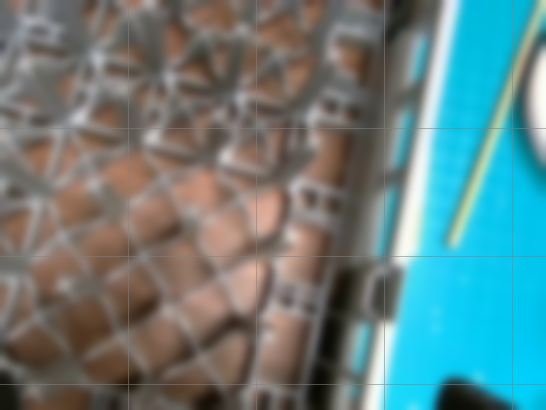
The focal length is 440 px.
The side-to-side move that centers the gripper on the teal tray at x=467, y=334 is 17.8 cm right.
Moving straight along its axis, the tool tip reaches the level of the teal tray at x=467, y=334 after 18.7 cm.
